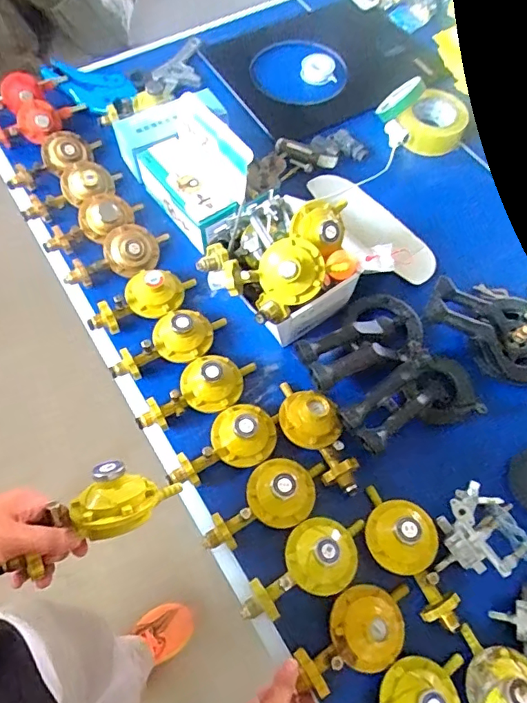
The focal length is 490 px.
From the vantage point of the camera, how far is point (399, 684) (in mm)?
523

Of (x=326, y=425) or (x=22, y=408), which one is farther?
(x=22, y=408)

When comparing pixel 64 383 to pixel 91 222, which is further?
pixel 64 383

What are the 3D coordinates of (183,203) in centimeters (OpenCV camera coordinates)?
(-12.6, -23.3, 77.9)

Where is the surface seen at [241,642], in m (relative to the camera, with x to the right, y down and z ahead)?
(-0.052, 0.700, 1.191)

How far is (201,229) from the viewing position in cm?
77.8

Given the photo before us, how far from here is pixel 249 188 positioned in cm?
78.6

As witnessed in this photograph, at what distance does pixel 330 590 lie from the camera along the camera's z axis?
0.565 meters

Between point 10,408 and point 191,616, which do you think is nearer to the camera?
point 191,616

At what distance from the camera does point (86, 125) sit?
3.128ft

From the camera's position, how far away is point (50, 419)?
165.1 cm

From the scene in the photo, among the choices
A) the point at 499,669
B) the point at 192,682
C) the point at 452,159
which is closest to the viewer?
the point at 499,669

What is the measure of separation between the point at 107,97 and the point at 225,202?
0.458m

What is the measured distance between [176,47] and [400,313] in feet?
2.654

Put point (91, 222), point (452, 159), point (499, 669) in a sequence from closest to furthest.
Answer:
point (499, 669) < point (91, 222) < point (452, 159)

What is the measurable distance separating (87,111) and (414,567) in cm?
95.9

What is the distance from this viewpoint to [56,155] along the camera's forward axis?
0.866 meters

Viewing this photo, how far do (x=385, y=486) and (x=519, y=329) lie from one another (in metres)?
0.310

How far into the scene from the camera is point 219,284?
0.669 metres

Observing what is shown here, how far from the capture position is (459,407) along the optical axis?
0.697 m

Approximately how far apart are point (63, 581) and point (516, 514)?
109.2cm

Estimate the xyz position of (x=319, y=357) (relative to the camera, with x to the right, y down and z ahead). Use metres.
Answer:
(0.077, 0.008, 0.677)

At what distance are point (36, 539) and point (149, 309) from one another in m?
0.380
